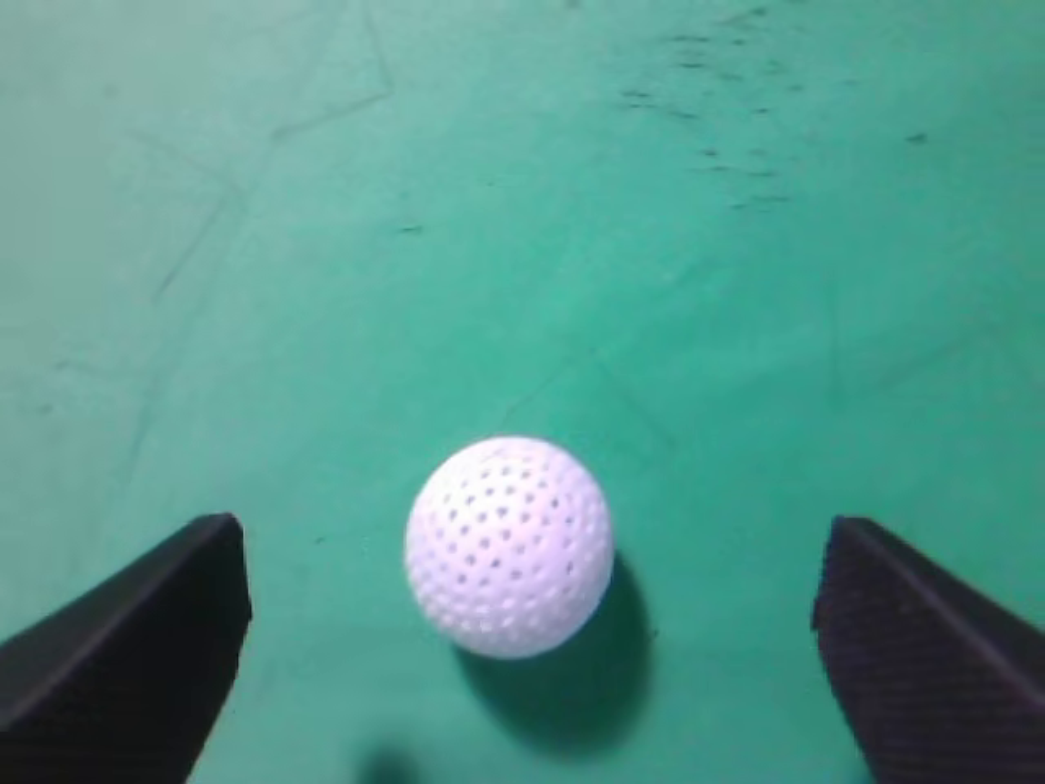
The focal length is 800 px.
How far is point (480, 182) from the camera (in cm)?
19.6
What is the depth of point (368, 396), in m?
0.184
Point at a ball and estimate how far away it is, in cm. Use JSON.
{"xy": [510, 534], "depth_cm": 13.9}
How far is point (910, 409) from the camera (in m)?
0.182
